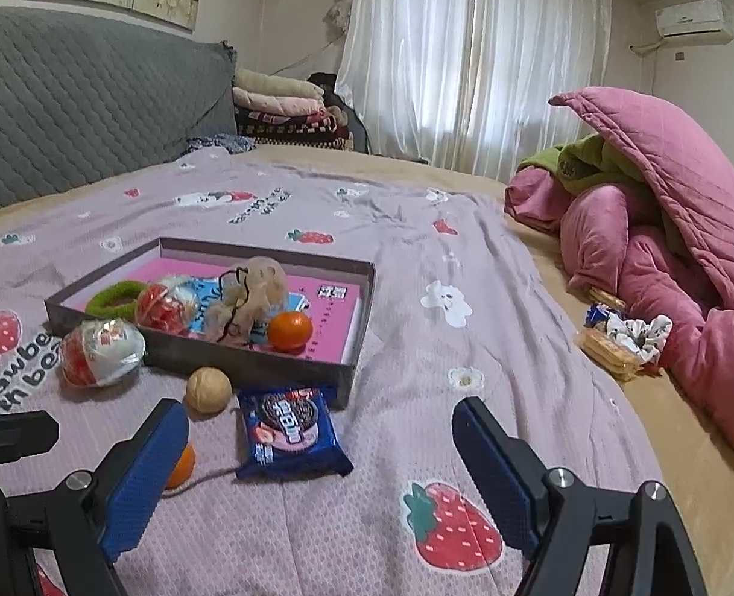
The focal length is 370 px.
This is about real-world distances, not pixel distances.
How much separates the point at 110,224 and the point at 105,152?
0.64 metres

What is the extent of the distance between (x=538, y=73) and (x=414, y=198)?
245.5cm

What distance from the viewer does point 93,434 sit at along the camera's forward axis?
190mm

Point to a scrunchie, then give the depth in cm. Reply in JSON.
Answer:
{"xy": [622, 339], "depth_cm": 38.3}

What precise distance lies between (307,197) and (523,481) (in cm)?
78.0

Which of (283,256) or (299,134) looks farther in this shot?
(299,134)

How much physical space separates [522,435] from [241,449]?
0.684 feet

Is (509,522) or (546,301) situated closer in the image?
(509,522)

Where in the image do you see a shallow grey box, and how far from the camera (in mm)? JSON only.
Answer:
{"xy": [266, 361], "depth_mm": 251}

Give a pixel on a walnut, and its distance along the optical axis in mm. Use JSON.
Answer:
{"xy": [208, 390], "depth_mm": 229}

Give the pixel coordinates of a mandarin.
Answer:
(181, 466)

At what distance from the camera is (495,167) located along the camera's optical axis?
2.71 meters

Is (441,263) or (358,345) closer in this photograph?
(358,345)

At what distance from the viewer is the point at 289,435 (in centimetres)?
20.8

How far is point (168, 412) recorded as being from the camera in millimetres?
96

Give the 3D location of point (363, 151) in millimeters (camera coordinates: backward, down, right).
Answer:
(-2646, -1101, -4)

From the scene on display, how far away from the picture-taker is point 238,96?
1.76 m

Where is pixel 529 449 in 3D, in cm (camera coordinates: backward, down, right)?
(-8.6, 4.0, 4.4)

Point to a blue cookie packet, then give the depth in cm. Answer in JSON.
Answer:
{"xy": [290, 430], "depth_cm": 21.1}

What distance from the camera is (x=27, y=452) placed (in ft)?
0.29

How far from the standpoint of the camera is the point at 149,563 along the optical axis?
128 millimetres

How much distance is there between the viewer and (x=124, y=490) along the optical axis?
0.06 meters
